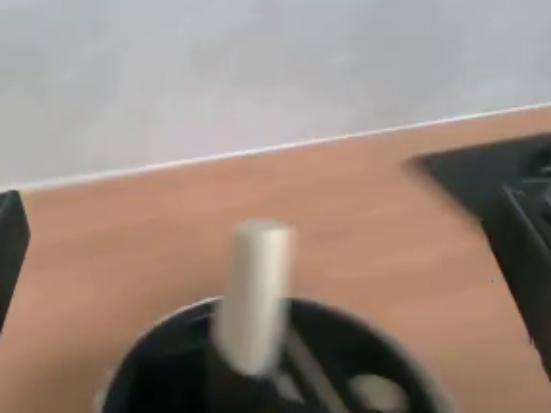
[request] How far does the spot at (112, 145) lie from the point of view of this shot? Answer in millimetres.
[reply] 731 millimetres
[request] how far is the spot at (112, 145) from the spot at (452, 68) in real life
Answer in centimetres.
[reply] 47.7 centimetres
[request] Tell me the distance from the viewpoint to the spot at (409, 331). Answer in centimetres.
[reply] 57.0 centimetres
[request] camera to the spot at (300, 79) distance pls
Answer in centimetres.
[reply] 79.2 centimetres
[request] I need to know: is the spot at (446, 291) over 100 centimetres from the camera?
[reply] No
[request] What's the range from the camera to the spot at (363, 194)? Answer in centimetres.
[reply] 76.1 centimetres
